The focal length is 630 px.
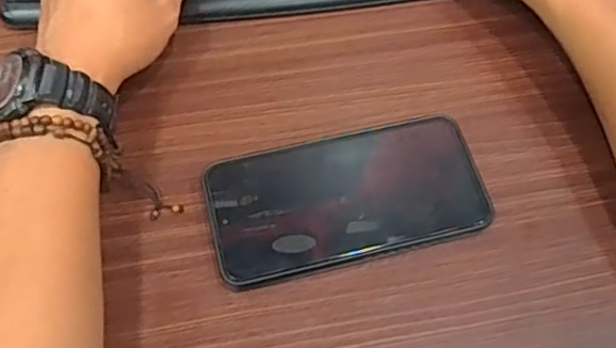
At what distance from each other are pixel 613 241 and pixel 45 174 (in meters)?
0.322

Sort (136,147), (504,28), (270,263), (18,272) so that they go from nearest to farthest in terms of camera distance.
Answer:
(18,272)
(270,263)
(136,147)
(504,28)

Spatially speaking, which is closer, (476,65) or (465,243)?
(465,243)

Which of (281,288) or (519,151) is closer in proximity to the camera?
(281,288)

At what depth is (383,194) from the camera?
1.223 feet

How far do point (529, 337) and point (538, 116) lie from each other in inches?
5.80

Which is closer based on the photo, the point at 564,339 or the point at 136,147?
the point at 564,339

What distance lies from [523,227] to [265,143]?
0.545ft

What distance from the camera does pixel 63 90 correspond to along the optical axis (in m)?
0.336

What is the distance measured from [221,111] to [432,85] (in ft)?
0.471

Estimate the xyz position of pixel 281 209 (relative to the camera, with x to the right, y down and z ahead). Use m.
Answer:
(-0.015, 0.021, 0.365)

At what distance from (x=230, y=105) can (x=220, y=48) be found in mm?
48

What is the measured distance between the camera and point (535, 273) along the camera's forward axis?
362mm

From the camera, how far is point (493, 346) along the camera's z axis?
34.7 centimetres

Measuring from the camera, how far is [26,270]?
0.952 ft

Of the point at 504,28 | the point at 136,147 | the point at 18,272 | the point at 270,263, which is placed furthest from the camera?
the point at 504,28

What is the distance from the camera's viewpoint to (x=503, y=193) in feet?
1.276

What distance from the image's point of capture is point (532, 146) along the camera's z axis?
0.405 m

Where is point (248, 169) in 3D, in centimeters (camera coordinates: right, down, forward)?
(-3.6, -0.3, 38.0)

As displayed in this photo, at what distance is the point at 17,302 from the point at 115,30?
0.548 feet

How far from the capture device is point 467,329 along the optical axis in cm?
34.8

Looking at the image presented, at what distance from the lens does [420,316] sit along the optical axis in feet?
1.146

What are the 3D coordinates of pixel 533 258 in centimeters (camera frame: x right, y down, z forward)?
(13.2, 5.0, 36.7)
